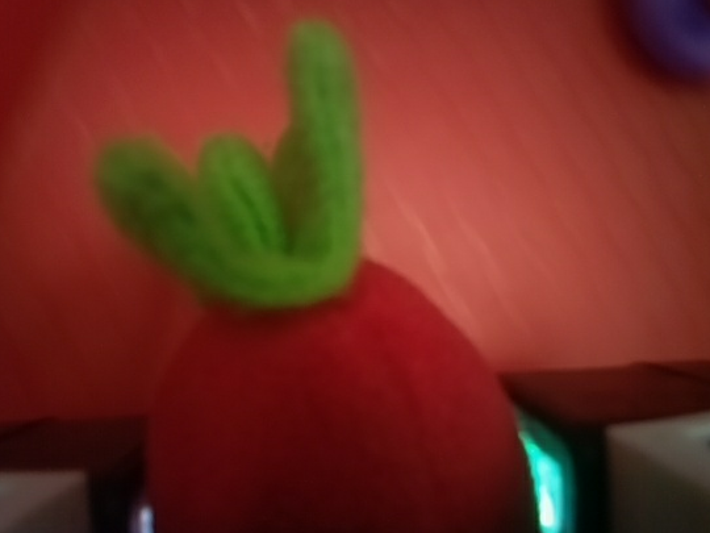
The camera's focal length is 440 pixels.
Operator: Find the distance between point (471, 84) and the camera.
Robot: 0.092 meters
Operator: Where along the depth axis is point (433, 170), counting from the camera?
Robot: 0.089 meters
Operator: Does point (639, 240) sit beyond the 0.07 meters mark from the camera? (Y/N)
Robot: Y
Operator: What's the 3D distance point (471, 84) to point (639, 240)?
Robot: 0.050 meters
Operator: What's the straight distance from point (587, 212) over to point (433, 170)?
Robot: 0.035 meters
